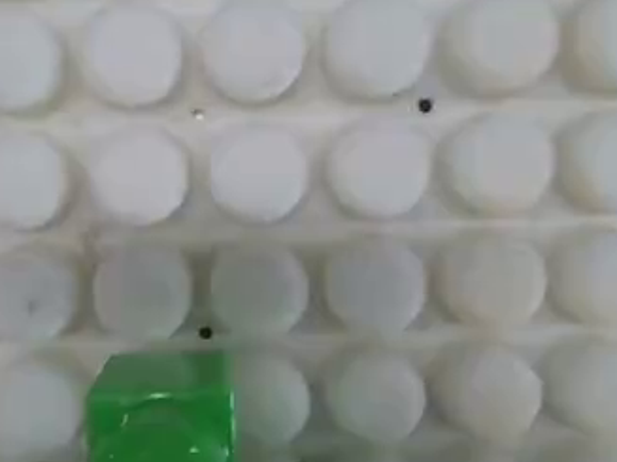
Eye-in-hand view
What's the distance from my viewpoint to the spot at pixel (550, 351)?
Roughly 0.209 m.

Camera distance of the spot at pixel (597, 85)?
Roughly 0.199 m.

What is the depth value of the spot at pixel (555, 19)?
Roughly 0.196 m.

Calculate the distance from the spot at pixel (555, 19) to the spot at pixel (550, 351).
Roughly 0.088 m.

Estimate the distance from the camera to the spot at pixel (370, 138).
Roughly 0.193 m.

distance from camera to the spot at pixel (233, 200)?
Roughly 0.191 m.

